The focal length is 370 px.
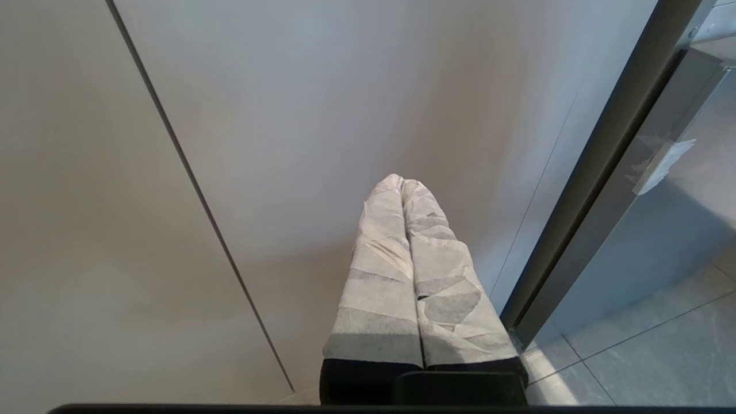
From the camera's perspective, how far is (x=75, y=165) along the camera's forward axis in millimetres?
310

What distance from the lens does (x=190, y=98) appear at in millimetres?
305

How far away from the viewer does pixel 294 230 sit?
0.46m

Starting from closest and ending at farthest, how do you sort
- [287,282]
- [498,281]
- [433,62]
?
[433,62] → [287,282] → [498,281]

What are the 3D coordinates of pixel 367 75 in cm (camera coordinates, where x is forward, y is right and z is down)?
(34.8, -0.2, -12.7)

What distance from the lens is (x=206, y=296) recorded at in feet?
1.61

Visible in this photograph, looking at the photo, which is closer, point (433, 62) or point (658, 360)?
point (433, 62)

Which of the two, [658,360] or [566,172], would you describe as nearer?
[566,172]

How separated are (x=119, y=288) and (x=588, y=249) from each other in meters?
0.77

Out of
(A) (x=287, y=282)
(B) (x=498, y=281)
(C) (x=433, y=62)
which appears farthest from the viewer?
(B) (x=498, y=281)

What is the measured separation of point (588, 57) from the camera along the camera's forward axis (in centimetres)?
46.1

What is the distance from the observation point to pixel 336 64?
329 mm

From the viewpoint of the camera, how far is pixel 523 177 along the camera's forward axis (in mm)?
597

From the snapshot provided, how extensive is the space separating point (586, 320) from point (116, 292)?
1126 mm

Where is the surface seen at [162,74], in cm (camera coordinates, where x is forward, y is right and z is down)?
(28.6, -15.9, -10.6)

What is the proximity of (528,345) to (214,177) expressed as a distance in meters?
1.00

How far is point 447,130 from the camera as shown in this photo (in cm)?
44.6

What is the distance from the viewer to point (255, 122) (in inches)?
13.48

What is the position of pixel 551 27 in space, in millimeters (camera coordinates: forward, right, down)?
(402, 197, -200)

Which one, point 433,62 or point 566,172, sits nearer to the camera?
point 433,62

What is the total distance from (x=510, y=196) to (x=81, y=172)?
22.40 inches

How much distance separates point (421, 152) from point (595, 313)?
2.899ft

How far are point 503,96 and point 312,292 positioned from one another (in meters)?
0.39
